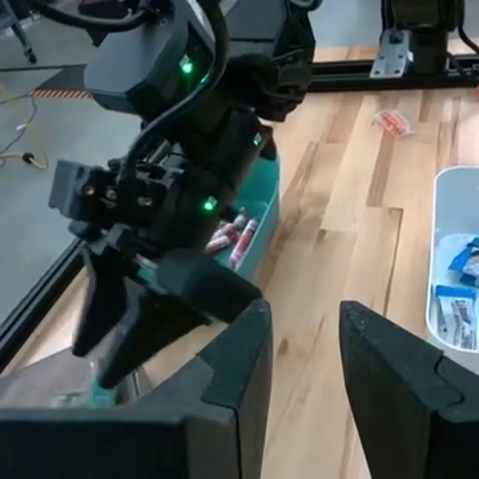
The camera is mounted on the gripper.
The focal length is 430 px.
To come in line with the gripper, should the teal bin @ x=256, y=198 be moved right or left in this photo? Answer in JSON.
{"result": "right"}
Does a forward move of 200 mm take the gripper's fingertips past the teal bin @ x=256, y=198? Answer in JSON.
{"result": false}
